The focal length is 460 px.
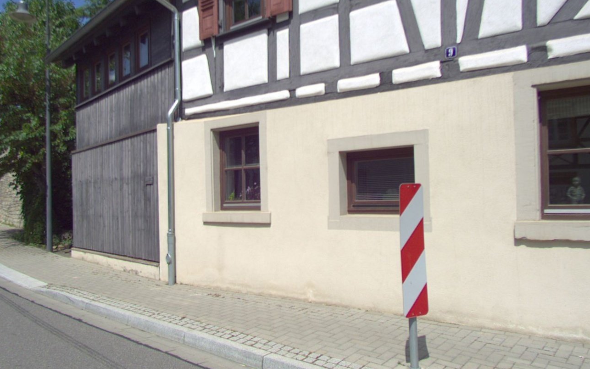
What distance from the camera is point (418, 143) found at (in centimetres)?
496

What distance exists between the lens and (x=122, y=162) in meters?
8.35

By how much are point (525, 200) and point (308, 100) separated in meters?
2.76

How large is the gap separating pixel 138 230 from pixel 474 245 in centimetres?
561

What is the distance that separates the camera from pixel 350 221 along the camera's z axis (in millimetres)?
5386

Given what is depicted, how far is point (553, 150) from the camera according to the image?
454cm

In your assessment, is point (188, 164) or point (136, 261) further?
point (136, 261)

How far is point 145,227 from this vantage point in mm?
7778

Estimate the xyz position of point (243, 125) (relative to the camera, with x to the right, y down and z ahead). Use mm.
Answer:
(-726, -801, 6371)

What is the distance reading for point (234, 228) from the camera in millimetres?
6467

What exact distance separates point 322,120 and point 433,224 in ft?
6.41

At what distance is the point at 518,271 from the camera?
4.45m

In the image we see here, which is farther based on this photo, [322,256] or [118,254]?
[118,254]

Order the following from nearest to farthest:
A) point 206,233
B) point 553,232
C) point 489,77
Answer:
point 553,232, point 489,77, point 206,233

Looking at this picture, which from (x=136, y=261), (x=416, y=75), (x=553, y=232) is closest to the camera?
(x=553, y=232)

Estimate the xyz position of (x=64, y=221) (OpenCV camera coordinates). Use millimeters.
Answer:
(-7745, 1195, 14651)

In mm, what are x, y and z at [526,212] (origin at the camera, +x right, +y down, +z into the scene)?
(2122, 251, 4454)

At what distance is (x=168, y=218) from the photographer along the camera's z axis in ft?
22.9

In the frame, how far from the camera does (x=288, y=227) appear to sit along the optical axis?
5919mm

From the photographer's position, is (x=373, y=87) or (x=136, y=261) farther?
(x=136, y=261)

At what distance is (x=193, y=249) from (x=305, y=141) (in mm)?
2512

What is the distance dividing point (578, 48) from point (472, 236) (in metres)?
1.90

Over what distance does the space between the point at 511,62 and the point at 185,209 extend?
4.70m
